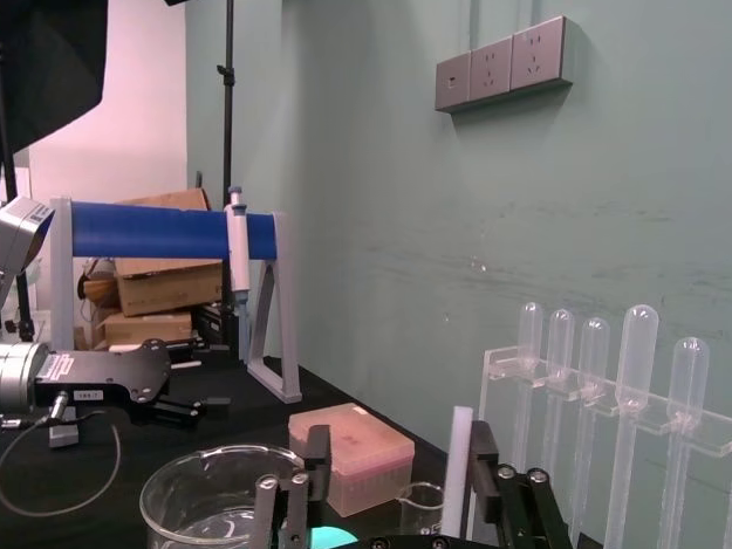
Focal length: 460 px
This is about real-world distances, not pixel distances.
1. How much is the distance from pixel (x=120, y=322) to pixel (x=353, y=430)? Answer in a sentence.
Measured in 3D, the distance from pixel (x=120, y=322) to pixel (x=353, y=430) is 147.3 centimetres.
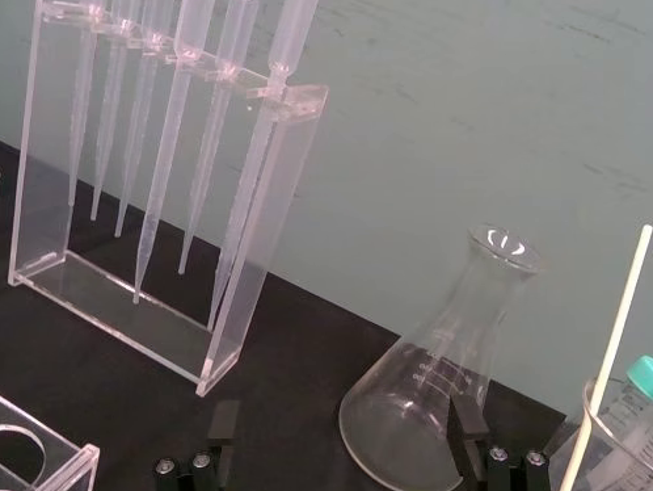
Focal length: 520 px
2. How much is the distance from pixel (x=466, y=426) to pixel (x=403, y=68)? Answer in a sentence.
Measured in 3D, the distance from pixel (x=466, y=426) to pixel (x=403, y=68) is 52.9 centimetres.
